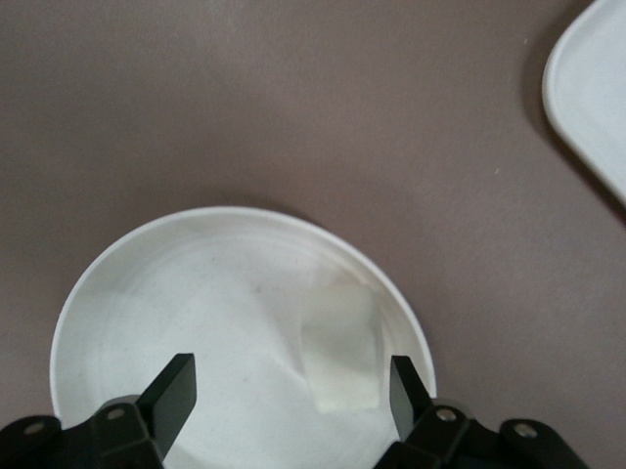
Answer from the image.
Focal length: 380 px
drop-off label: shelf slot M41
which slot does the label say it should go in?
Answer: slot M41
Given the wrist camera frame, should the end effector be moved up or down to point directly at the plate near (x=196, y=293)?
Answer: up
What's the planar correction from the current tool axis to the spot near (x=339, y=352) (centimetres)? No need to be exact.
Answer: 2 to the right; 0 up
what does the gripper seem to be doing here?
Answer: reaching for a pale block
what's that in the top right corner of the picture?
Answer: it's part of a white dish or tray with a rounded corner.
How far do I need to slide sideways to line up with the plate near (x=196, y=293) (centimetres)? No need to be exact.
Answer: 5 to the left
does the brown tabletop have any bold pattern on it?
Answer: no, it's a plain, fairly smooth surface with just a few tiny specks.
Depth reading at the spot near (x=339, y=352) (centimetres)? No need to be exact. Just the number.
Answer: 20
